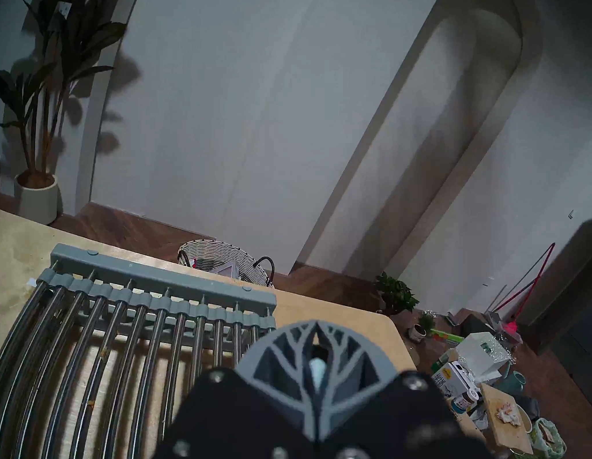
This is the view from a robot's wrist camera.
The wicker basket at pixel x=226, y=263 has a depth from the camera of 1.25 meters.
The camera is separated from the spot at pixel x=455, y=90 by 1.56 meters.
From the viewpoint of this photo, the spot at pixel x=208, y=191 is 1.68 meters away.
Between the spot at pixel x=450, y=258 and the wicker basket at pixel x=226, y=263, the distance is 1.62 meters.
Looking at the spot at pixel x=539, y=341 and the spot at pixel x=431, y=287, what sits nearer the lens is the spot at pixel x=431, y=287.
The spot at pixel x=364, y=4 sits 1.14 meters from the camera.
